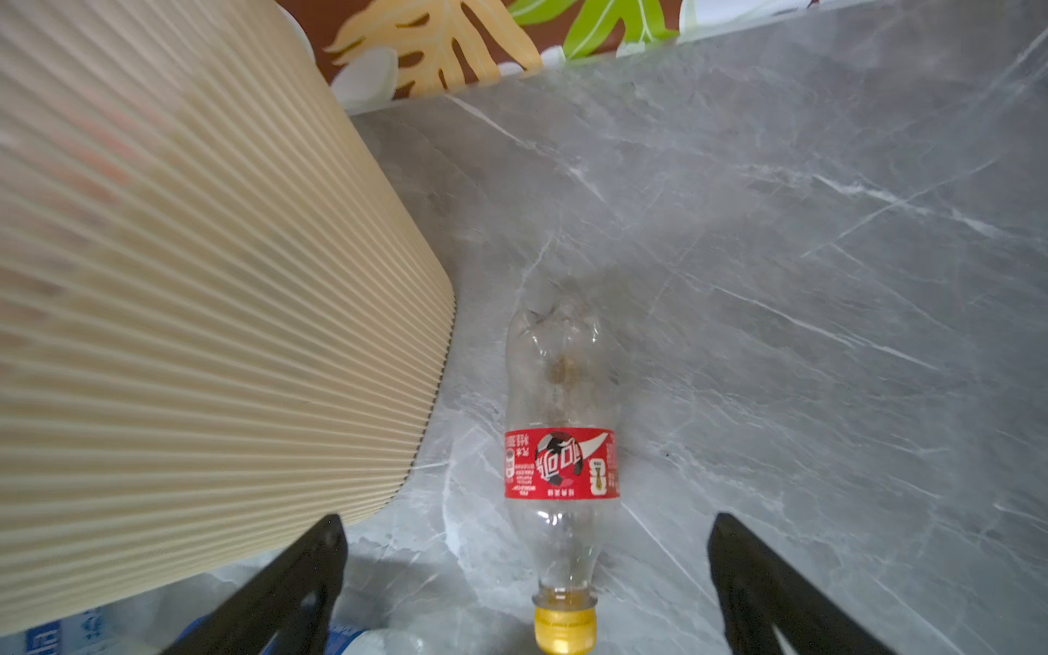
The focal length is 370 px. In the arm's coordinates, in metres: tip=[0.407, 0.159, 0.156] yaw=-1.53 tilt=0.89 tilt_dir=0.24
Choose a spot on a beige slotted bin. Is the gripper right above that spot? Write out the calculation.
Beige slotted bin: at (227, 298)
Going straight down, the gripper lands at: (565, 515)
Offset right in the picture ≈ -0.084 m
Offset up in the picture ≈ 0.060 m
Picture right, in the arm's axes = (cos(yaw), sin(yaw)) = (cos(-1.53), sin(-1.53)) = (0.041, -0.999)
Picture up, in the arm's axes = (-sin(yaw), cos(yaw)) = (0.999, 0.041)
Move = offset right × picture right + offset up × picture up = -0.084 × (0.041, -0.999) + 0.060 × (0.999, 0.041) = (0.056, 0.086) m
Target = tip + move = (0.407, 0.159) + (0.056, 0.086) = (0.463, 0.245) m
Length of the move = √(0.056² + 0.086²) = 0.103 m
Lined up (within 0.02 m)? 0.103 ≥ 0.02, so no
